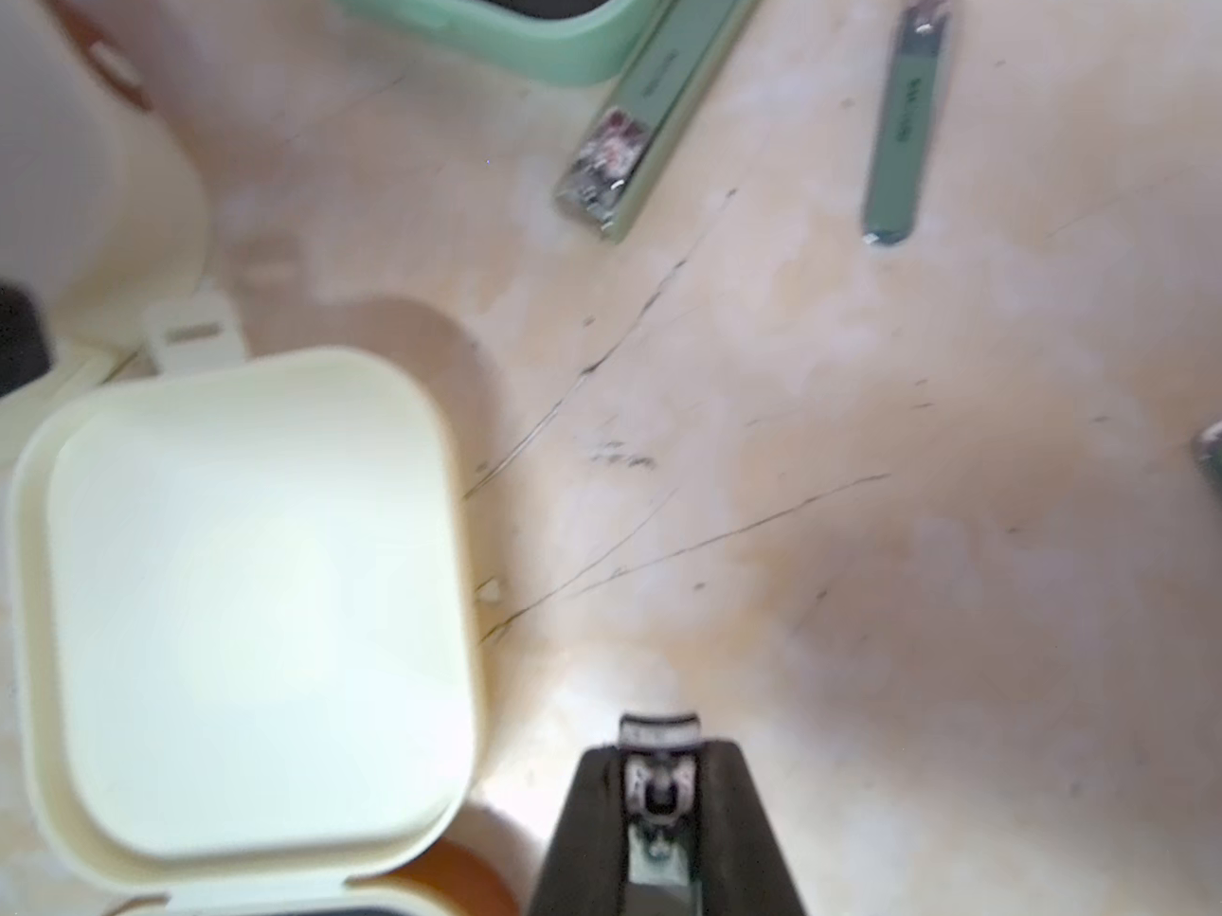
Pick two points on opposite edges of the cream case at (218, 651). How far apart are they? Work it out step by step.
True size ≈ 11.2 cm
Endpoints: (17, 667), (474, 633)
Size in the image = sqrt((474 - 17)^2 + (667 - 633)^2) = 458 px
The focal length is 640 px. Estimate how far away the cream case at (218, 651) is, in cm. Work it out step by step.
Depth = focal length * true size / size in the image = 640 * 11.2 / 458 = 15.7 cm
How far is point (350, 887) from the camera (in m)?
0.142
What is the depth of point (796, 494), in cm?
15.4
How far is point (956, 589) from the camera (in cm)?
14.9
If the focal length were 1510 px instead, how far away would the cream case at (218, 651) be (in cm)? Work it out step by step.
Depth = focal length * true size / size in the image = 1510 * 11.2 / 458 = 36.9 cm
